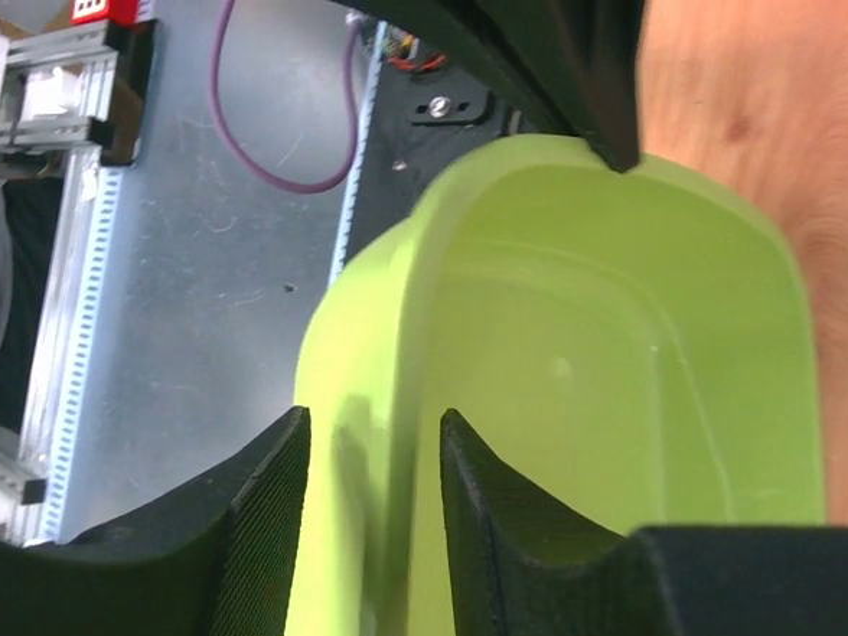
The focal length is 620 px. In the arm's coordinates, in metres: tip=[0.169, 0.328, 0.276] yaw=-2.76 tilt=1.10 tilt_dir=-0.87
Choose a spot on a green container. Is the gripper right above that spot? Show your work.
Green container: pixel (576, 303)
Going straight down, the gripper lands at: (373, 423)
Offset right in the image: about 0.016 m
Offset up in the image: about 0.048 m
Image right, in the arm's axes = (cos(yaw), sin(yaw)) = (cos(-2.76), sin(-2.76)) = (-0.928, -0.372)
Image up, in the arm's axes = (-sin(yaw), cos(yaw)) = (0.372, -0.928)
Move = offset right * image right + offset up * image up = 0.016 * (-0.928, -0.372) + 0.048 * (0.372, -0.928) = (0.003, -0.050) m
Goal = tip + move = (0.169, 0.328) + (0.003, -0.050) = (0.172, 0.278) m
Length of the move = sqrt(0.003^2 + (-0.050)^2) = 0.050 m
Lined up (within 0.02 m)? 0.050 >= 0.02, so no
